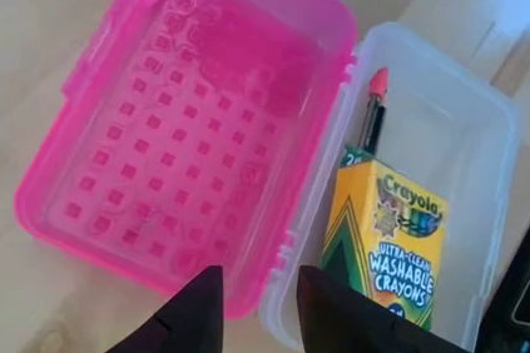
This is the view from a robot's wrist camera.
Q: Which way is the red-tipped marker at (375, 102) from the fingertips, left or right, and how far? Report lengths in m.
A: 0.098 m right, more or less.
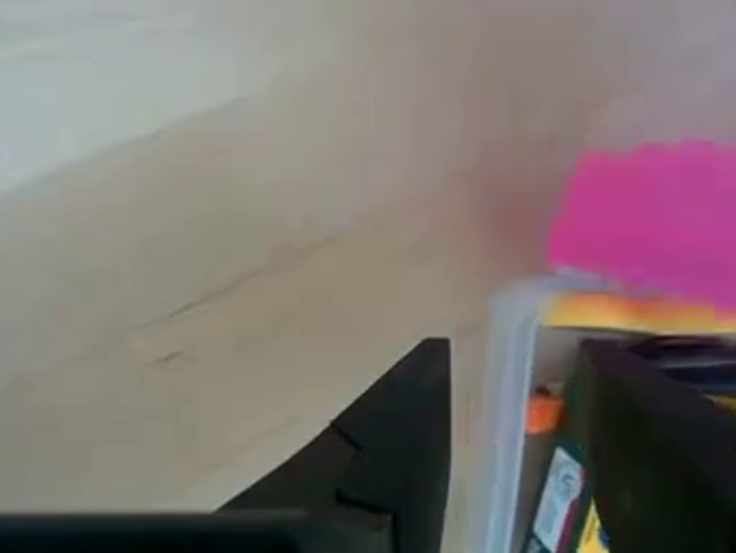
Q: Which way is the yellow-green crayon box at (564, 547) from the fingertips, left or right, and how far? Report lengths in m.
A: 0.028 m right, more or less.
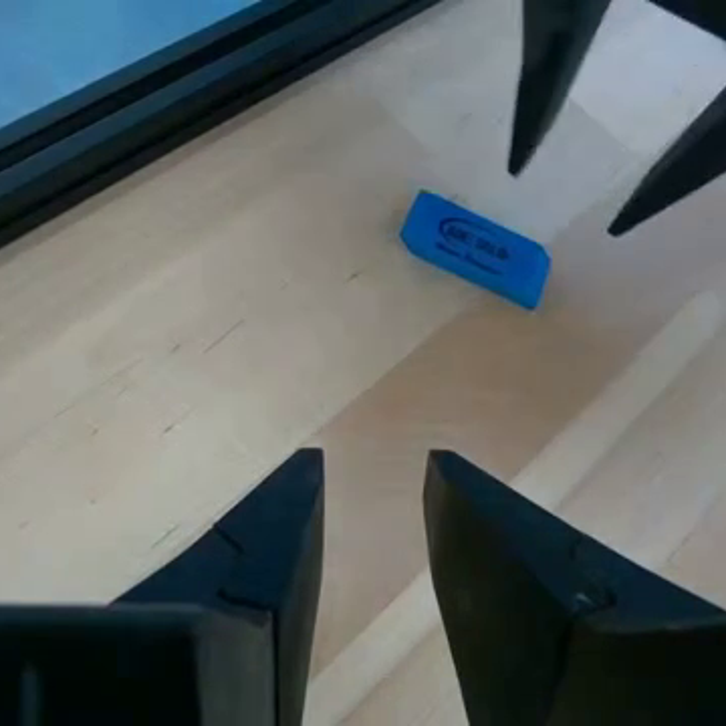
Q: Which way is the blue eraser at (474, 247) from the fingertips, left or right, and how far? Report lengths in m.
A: 0.040 m right, more or less.
